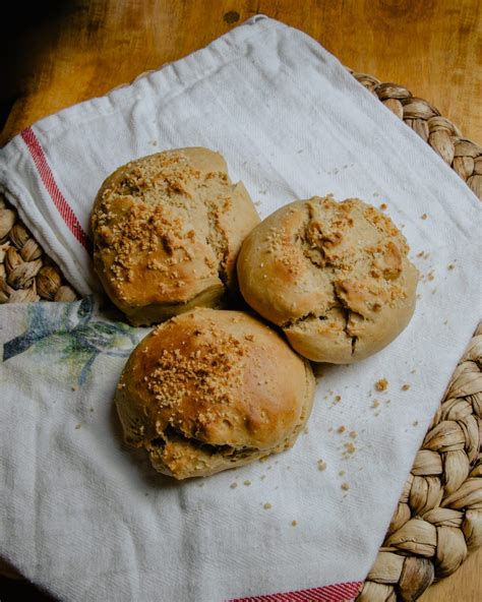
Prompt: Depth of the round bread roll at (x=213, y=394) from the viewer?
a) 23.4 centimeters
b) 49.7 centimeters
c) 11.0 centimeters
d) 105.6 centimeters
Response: b

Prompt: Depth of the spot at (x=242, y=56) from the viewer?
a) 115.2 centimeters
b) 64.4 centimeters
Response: b

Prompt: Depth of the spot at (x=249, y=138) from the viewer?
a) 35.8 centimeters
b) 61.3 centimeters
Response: b

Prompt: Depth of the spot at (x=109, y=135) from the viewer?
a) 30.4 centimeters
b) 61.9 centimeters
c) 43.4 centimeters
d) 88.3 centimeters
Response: b

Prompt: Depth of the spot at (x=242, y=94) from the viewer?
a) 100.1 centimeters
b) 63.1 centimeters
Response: b

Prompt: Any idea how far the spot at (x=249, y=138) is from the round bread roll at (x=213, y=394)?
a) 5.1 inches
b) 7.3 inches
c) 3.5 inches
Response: b

